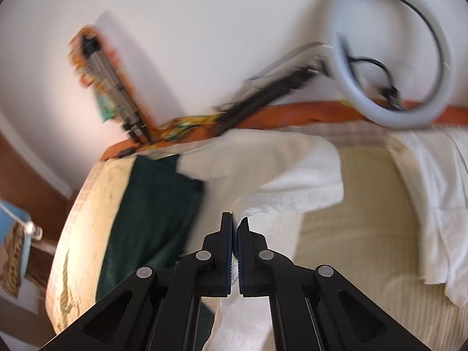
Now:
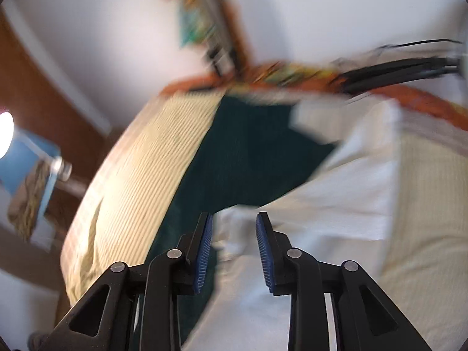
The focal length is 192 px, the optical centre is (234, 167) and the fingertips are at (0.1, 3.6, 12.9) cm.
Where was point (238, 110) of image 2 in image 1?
[145, 165]
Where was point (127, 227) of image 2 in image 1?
[87, 265]
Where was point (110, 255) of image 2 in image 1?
[79, 288]
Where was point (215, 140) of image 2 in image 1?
[131, 193]
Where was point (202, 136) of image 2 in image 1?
[123, 191]
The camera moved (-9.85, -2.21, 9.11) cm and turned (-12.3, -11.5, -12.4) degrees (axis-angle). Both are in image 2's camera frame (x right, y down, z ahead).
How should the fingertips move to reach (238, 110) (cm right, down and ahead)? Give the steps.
Same point in image 1: (145, 165)
Lens distortion: too large to triangulate
Estimated depth ≈ 27.8 cm
Right of the camera ≈ 0.6 cm
Down from the camera ≈ -8.6 cm
From the fingertips = (right, down, depth) - fingertips = (0.6, -8.6, 27.8) - (0.1, 3.6, 12.9) = (0.5, -12.2, 14.9) cm
Between the fingers? no
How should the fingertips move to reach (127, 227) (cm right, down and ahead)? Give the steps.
Same point in image 1: (87, 265)
Lens distortion: too large to triangulate
Estimated depth ≈ 25.5 cm
Right of the camera ≈ -16.6 cm
Down from the camera ≈ 9.4 cm
From the fingertips = (right, down, depth) - fingertips = (-16.6, 9.4, 25.5) - (0.1, 3.6, 12.9) = (-16.7, 5.8, 12.6) cm
Between the fingers? no
